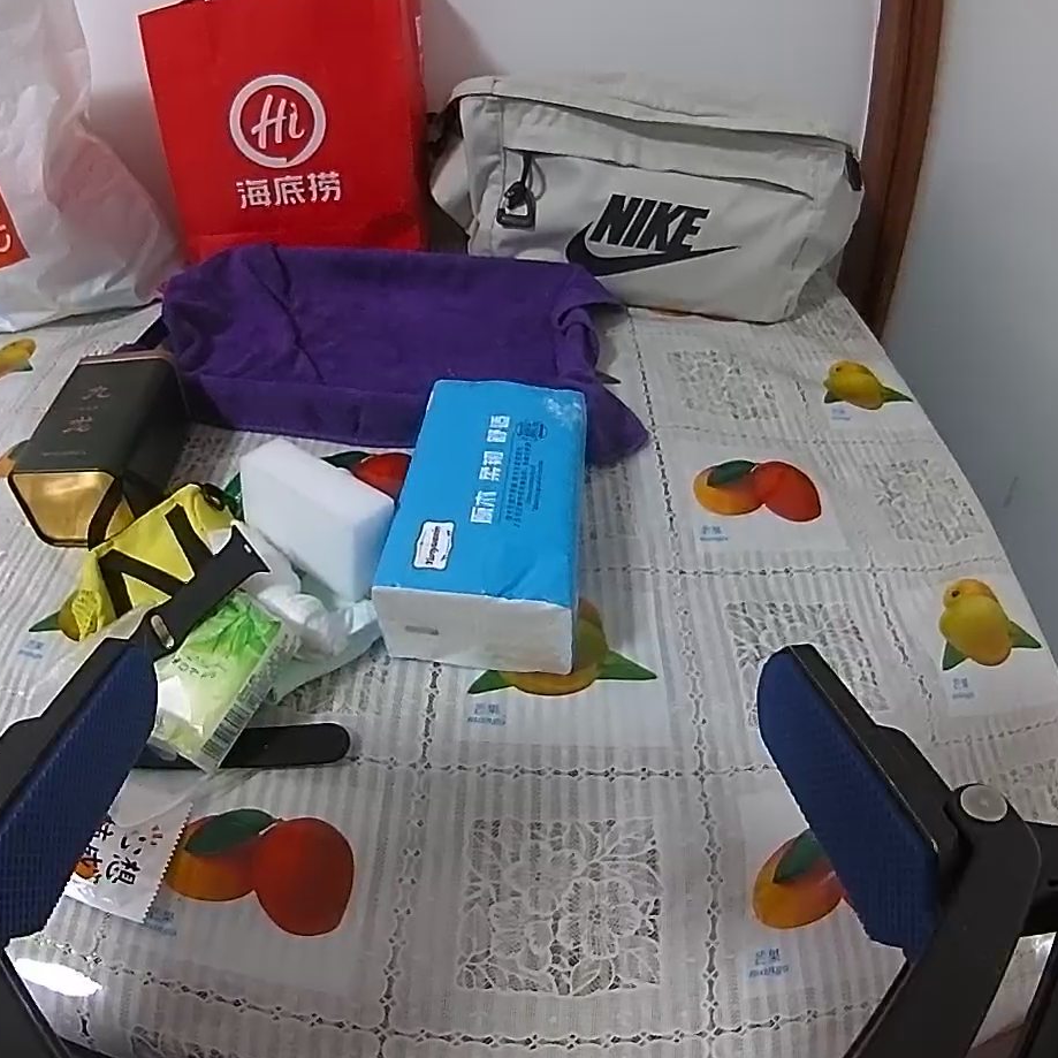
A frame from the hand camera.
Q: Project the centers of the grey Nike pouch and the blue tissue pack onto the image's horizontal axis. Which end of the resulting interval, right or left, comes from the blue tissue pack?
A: left
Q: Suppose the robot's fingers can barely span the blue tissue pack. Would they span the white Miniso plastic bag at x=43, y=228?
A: no
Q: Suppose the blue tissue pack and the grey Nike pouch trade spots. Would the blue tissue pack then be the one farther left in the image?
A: no
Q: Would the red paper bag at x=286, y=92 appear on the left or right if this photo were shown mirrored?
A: right
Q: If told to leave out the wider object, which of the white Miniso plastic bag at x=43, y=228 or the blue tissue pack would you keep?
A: the blue tissue pack
